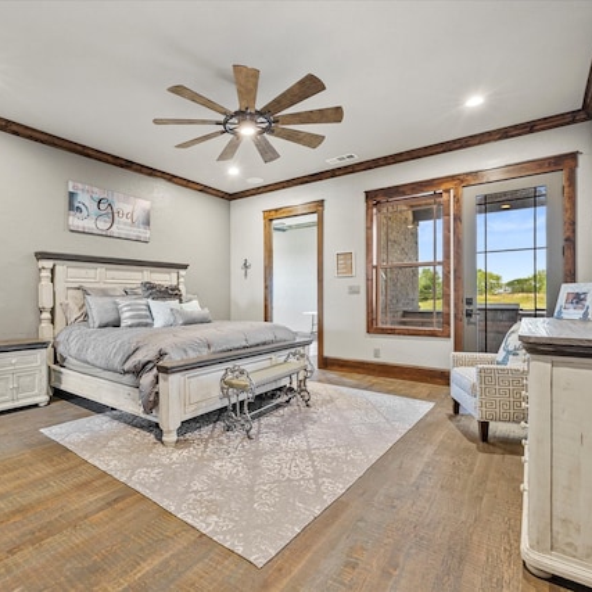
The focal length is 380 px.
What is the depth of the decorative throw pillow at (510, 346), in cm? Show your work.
Edges: (516, 322), (516, 364)
Actual size: about 34.3 cm
Size in pixels = 364 - 322 = 42 px
Distance = focal length * actual size / size in pixels = 380 * 34.3 / 42 = 310.3 cm
